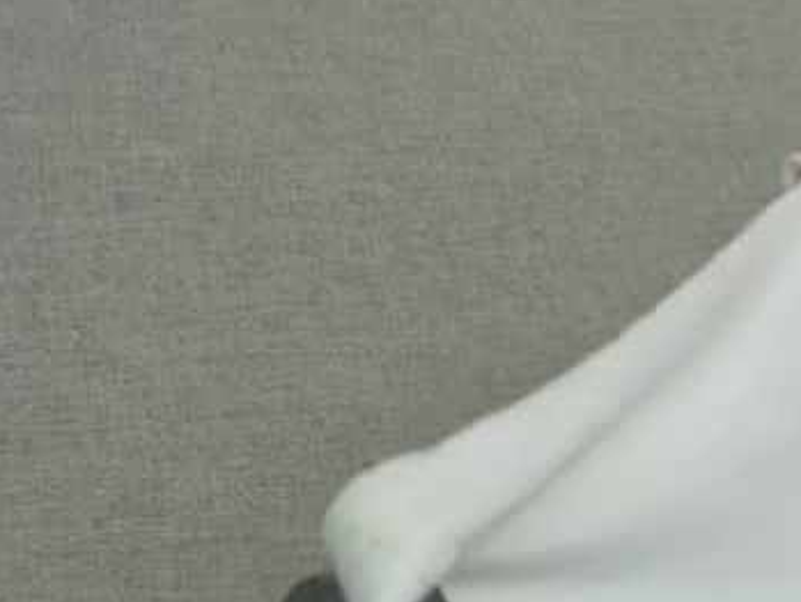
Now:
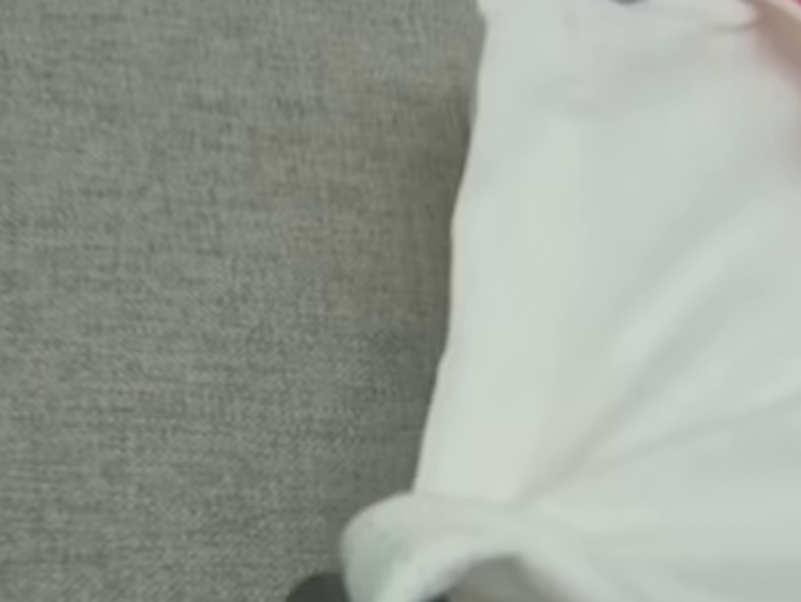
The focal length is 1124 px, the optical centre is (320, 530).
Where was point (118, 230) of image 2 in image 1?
out of view
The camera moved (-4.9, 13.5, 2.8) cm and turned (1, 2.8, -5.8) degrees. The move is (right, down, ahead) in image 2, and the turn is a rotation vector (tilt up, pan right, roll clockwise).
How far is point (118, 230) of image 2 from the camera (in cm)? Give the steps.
In image 1: out of view, so can't triangulate
Estimated depth ≈ 14.9 cm
